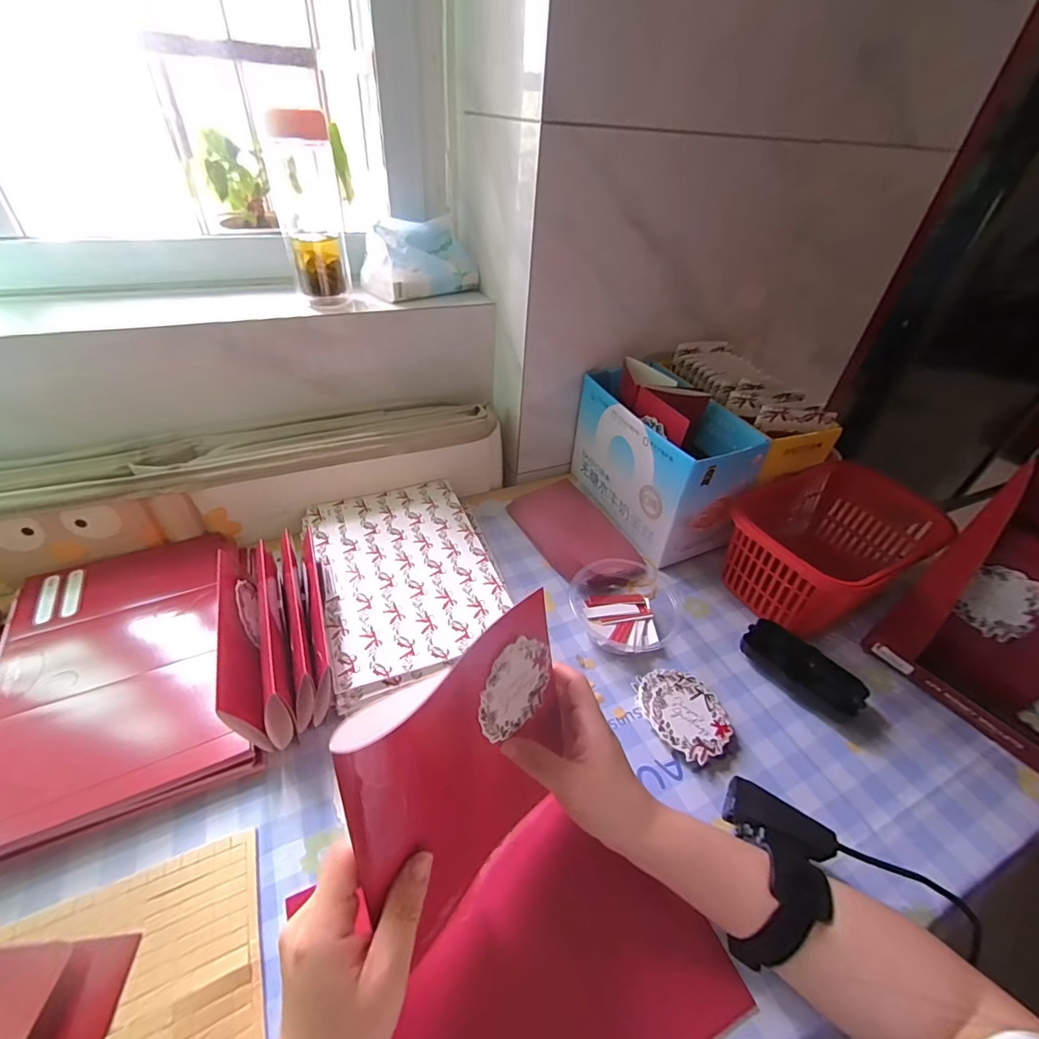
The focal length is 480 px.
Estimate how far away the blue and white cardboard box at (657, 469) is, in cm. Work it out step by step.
Opposite edges: (582, 380), (761, 469)
True span ~ 26.0 cm
Span in the image = sqrt((761 - 582)**2 + (469 - 380)**2) = 200 px
Depth = focal length * true span / span in the image = 480 * 26.0 / 200 = 62.4 cm
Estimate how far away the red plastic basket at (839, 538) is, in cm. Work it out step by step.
Opposite edges: (736, 598), (900, 484)
True span ~ 23.1 cm
Span in the image = sqrt((900 - 736)**2 + (598 - 484)**2) = 200 px
Depth = focal length * true span / span in the image = 480 * 23.1 / 200 = 55.4 cm
